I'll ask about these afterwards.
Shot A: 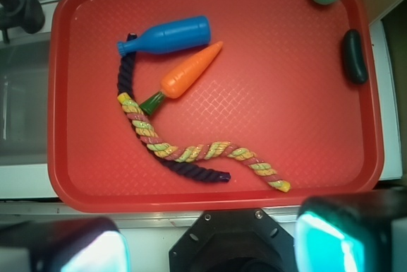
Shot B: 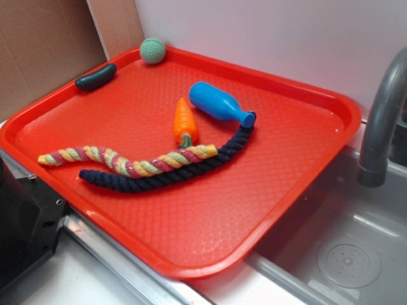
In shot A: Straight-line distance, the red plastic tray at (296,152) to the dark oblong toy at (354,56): 0.14 metres.
